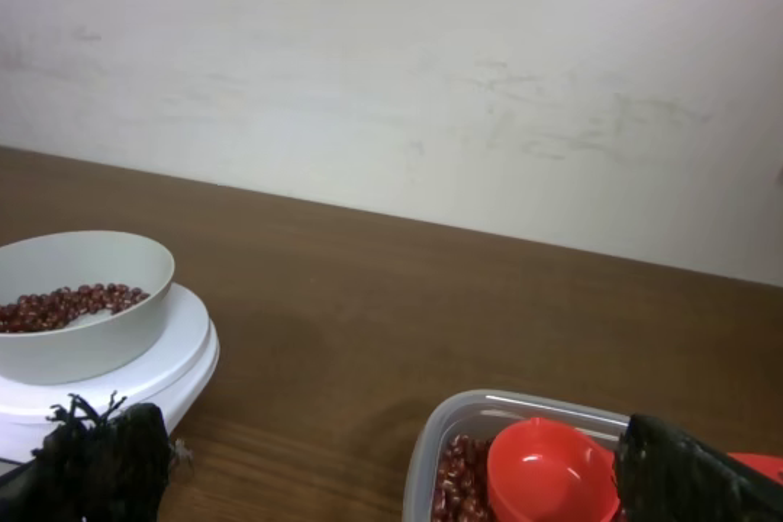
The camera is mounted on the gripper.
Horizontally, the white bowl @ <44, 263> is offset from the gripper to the left.
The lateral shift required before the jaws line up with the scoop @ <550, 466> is seven centimetres to the right.
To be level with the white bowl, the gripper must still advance twenty-two centimetres.
